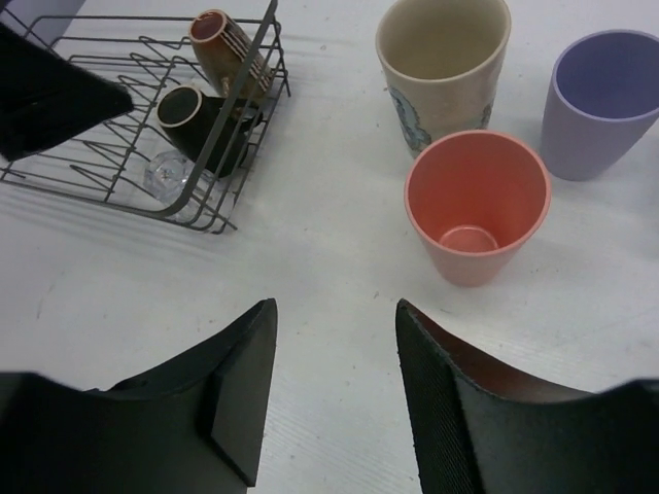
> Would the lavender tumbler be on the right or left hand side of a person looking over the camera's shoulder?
right
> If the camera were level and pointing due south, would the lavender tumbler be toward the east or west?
west
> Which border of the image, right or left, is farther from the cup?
left
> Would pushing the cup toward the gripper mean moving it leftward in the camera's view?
yes
